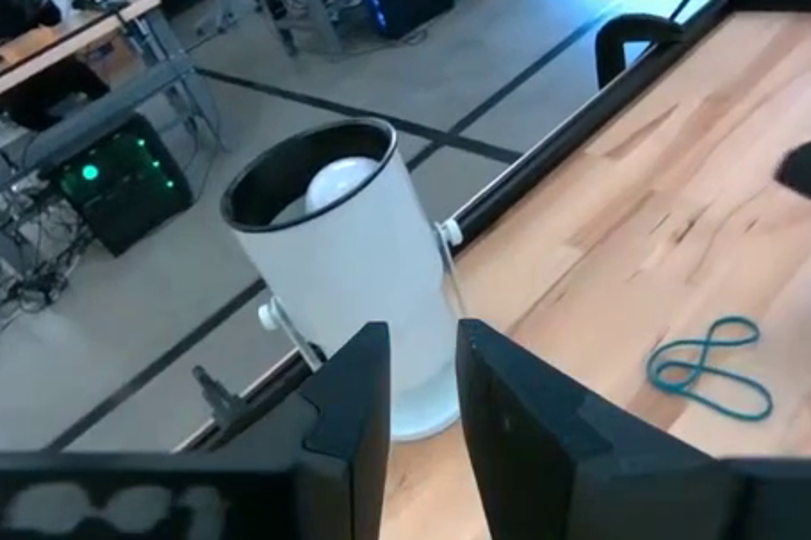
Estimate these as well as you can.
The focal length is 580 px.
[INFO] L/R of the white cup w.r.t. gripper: Left
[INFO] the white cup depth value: 30 cm
